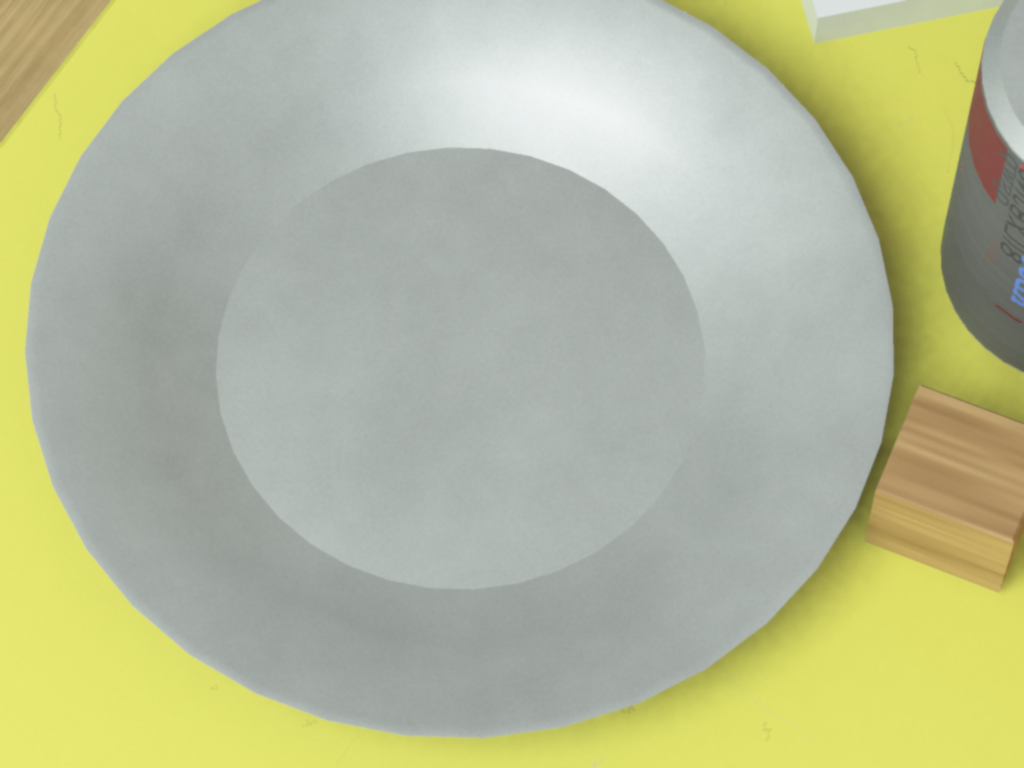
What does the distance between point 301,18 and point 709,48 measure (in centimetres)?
11.1

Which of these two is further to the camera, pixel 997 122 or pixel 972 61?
pixel 972 61

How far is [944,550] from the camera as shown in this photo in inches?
40.41

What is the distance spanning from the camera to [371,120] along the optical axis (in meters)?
1.086

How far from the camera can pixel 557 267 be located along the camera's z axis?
3.516 feet

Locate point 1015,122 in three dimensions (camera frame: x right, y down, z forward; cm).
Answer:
(12.2, -6.3, 97.1)

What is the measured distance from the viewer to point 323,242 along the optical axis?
3.526 feet

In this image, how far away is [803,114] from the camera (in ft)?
3.504

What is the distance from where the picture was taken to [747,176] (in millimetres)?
1071

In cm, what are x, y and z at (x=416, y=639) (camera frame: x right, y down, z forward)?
(-2.4, 6.5, 102.0)

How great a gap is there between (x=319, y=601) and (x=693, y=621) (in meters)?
0.096

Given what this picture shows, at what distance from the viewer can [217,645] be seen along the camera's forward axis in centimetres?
100.5

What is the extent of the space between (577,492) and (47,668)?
0.144 meters

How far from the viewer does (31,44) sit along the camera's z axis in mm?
2095

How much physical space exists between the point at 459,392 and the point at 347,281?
0.044 metres

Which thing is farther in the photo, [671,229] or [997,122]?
[671,229]
